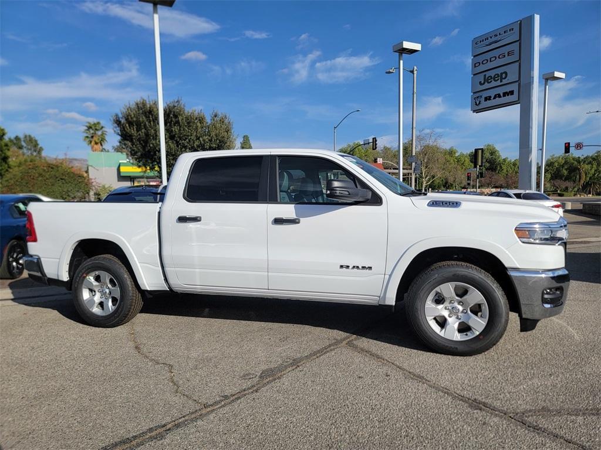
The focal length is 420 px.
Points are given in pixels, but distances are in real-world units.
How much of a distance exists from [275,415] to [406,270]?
1938 mm

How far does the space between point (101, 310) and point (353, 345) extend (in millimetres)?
2912

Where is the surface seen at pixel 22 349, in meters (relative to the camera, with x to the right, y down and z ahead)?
(-2.81, 1.26, 4.21)

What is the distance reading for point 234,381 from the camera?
3.38 metres

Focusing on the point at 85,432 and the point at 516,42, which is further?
the point at 516,42

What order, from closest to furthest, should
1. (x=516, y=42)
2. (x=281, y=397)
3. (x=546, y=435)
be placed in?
(x=546, y=435)
(x=281, y=397)
(x=516, y=42)

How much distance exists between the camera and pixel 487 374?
341 cm

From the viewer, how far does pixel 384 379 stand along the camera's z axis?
336 centimetres

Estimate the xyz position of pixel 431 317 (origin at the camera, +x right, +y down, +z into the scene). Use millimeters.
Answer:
(1194, 847, 3805)

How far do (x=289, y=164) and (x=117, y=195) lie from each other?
5720 millimetres

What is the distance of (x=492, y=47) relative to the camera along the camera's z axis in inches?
629

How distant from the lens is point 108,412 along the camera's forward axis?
296 centimetres

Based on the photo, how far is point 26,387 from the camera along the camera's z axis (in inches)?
133

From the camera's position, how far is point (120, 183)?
5466 centimetres

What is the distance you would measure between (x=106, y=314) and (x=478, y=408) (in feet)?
12.8

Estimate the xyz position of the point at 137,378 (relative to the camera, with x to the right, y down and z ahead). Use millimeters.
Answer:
(-1360, 1277, 3479)

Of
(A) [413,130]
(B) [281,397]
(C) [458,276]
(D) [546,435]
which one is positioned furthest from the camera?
(A) [413,130]

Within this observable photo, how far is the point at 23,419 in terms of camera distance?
2.92 metres

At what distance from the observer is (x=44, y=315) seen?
17.7ft

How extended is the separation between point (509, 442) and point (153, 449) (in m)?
2.14

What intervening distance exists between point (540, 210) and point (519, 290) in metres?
0.74

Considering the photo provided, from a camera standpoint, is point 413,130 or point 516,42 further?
point 413,130

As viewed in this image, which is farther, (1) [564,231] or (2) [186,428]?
(1) [564,231]
